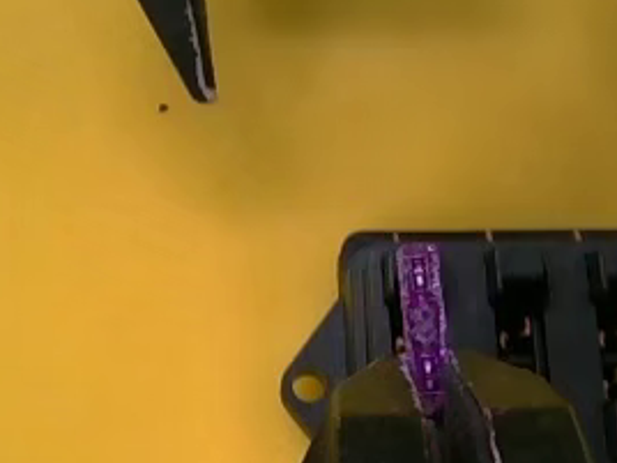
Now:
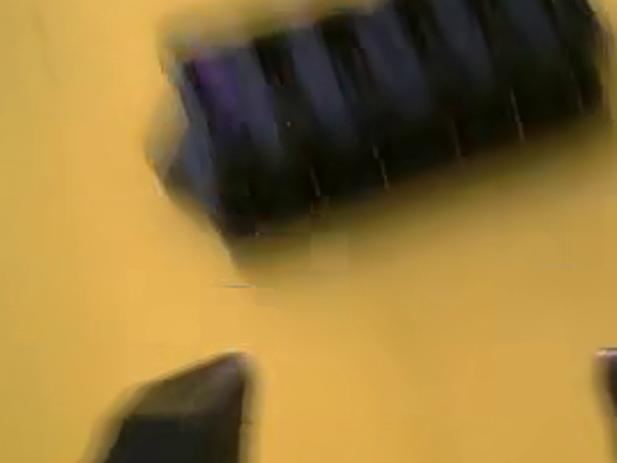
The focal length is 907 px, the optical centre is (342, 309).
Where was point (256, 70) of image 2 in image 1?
[487, 335]
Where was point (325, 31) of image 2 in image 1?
[600, 302]
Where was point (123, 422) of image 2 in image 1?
on the gripper
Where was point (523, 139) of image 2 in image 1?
out of view
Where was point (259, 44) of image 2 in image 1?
[498, 292]
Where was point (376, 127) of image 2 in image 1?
out of view
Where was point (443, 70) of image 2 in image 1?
out of view
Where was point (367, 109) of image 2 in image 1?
out of view
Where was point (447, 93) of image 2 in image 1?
out of view
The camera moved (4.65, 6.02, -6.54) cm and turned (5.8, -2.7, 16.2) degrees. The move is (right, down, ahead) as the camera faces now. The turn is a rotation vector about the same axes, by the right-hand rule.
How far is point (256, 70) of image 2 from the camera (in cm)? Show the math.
In image 1: (487, 335)
Lens distortion: small
Corrected for the turn = (487, 335) rotated by (-5.8, 2.7, -16.2) degrees = (546, 379)
Shift in y = 379 - 70 = 309 px
Pixels from centre = 379 - 309 = 70 px
Depth = (focal length * move down - pixels from centre * move ahead) / shift = (907 * 6.02 - 70 * (-6.54)) / 309 = (5460.14 - (-457.8)) / 309 = 5917.94 / 309 = 19.2 cm
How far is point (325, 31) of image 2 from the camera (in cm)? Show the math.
In image 1: (600, 302)
Lens distortion: small
Corrected for the turn = (600, 302) rotated by (-5.8, 2.7, -16.2) degrees = (647, 314)
Shift in x = 647 - 325 = 322 px
Pixels from centre = 647 - 342 = 305 px
Depth = (focal length * move right - pixels from centre * move ahead) / shift = (907 * 4.65 - 305 * (-6.54)) / 322 = (4217.55 - (-1994.7)) / 322 = 6212.25 / 322 = 19.3 cm
